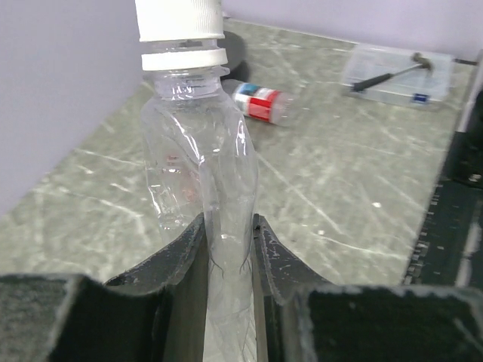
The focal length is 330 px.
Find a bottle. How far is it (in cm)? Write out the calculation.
Pixel: (263, 103)
Edges: (252, 117), (260, 86)
Apparent size = √((260 − 252)² + (117 − 86)²) = 32 px
Real size ≈ 6.5 cm
Distance = focal length × real size / apparent size = 330 × 6.5 / 32 = 67.0 cm
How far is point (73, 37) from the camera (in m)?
0.654
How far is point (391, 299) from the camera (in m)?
0.033
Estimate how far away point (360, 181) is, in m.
0.574
